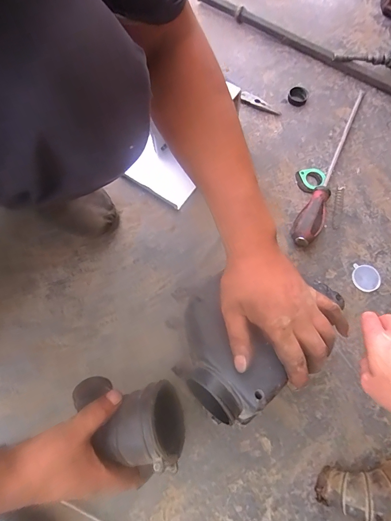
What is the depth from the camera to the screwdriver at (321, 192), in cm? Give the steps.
Opposite edges: (361, 90), (314, 239)
Physical span parallel to the image plane ≈ 28.8 cm
Span in the image = √((361 - 314)² + (239 - 90)²) = 156 px
Focal length ≈ 320 px
Distance from the camera = focal length × physical span / span in the image = 320 × 28.8 / 156 = 59.1 cm
